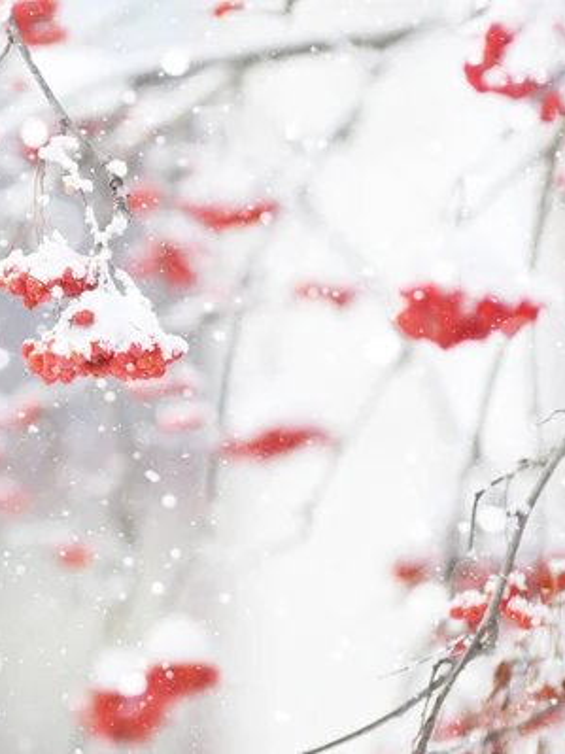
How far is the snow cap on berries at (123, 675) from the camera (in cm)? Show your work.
Opposite edges: (92, 673), (145, 672)
True span ≈ 3.8 cm
Span in pixels = √((145 - 92)² + (673 - 672)²) = 53 px
Focal length ≈ 4210 px
Depth = focal length × true span / span in pixels = 4210 × 3.8 / 53 = 301.8 cm
